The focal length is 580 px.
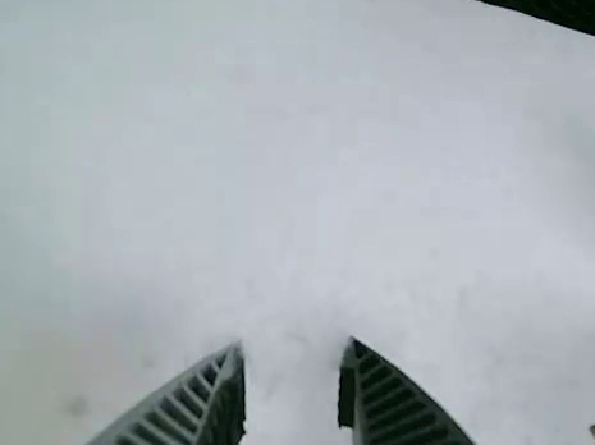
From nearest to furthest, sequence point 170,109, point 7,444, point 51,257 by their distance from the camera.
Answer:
1. point 7,444
2. point 51,257
3. point 170,109

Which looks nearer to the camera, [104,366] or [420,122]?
[104,366]

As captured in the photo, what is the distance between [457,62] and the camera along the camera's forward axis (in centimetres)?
38.7

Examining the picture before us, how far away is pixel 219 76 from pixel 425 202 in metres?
0.153

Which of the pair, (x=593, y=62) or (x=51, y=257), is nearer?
(x=51, y=257)

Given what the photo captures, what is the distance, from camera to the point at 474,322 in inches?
10.79

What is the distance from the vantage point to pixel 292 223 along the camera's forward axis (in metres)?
0.303

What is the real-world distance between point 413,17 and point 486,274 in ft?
0.682

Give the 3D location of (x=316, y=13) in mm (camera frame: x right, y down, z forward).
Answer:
(13, -145, 410)

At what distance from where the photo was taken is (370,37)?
15.63 inches

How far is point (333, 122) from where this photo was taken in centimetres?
34.9

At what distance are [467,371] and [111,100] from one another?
0.252 meters

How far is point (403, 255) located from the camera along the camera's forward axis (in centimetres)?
29.5

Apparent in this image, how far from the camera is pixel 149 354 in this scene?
255 mm

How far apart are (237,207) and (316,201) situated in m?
0.043

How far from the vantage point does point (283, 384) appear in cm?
25.1

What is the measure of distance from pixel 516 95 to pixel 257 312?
0.723 feet

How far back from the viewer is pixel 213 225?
0.300 meters

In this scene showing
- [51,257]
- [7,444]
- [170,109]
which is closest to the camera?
[7,444]

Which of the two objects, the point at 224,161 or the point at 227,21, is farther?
the point at 227,21

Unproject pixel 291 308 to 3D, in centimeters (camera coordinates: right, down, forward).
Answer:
(-0.3, 4.1, 27.3)

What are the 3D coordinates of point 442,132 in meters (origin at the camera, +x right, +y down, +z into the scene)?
(0.085, -0.053, 0.348)

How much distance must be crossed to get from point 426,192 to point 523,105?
0.323ft
